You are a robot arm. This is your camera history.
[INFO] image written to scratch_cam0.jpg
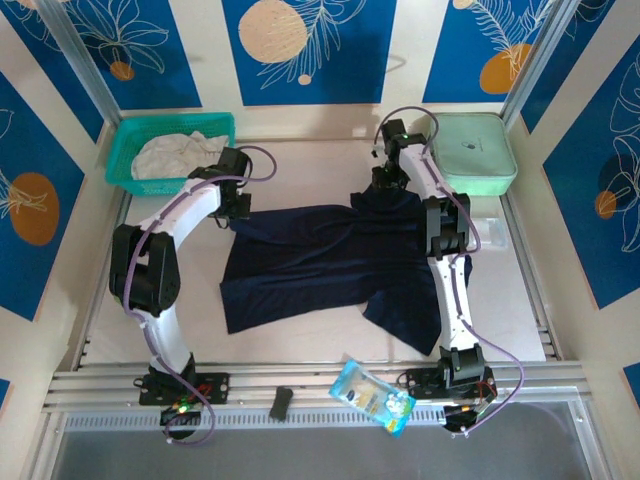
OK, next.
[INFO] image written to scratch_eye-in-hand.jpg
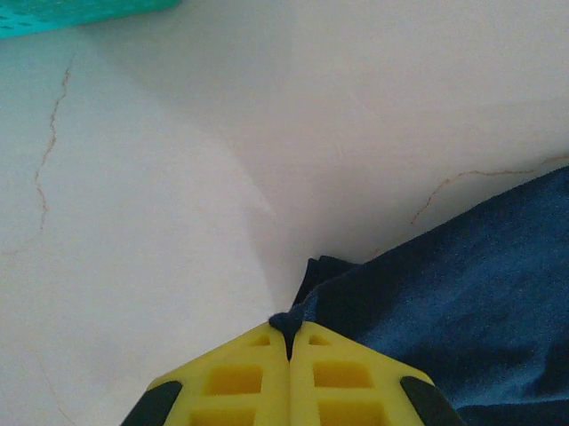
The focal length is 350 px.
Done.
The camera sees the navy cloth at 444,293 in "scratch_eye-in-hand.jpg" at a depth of 15.6 cm.
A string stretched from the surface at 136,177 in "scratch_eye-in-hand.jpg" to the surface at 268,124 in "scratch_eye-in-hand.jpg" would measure 7.8 cm.
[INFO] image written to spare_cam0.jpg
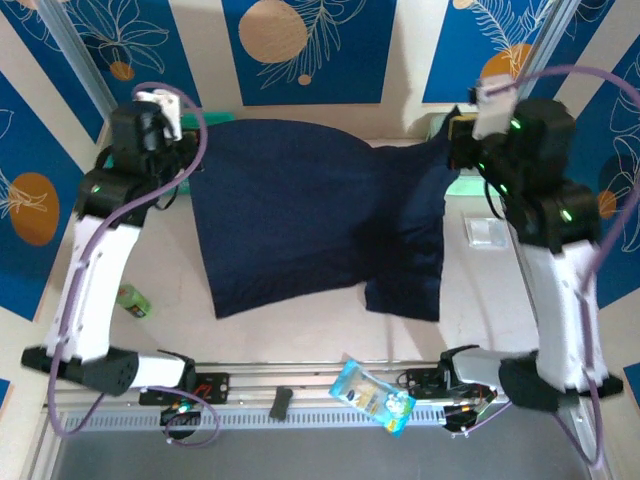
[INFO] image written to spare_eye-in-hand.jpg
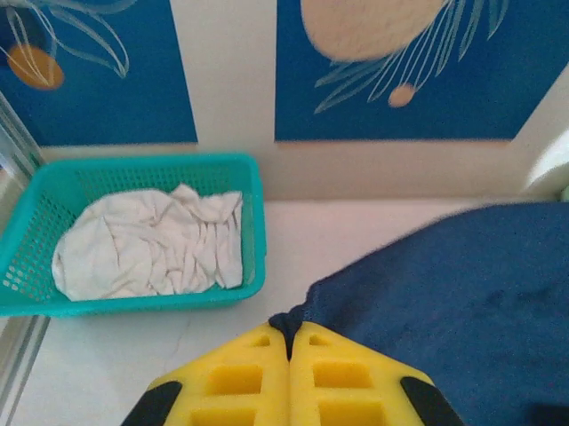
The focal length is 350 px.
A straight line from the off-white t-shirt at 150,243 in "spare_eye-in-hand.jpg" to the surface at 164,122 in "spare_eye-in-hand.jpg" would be 19.1 cm long.
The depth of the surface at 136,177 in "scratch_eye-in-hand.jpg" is 19.0 cm.
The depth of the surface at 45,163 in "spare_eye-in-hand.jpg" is 57.1 cm.
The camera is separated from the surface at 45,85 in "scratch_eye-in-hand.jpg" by 19.4 cm.
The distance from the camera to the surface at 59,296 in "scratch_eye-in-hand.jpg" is 20.3 cm.
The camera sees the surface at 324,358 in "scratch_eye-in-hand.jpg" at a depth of 7.1 cm.
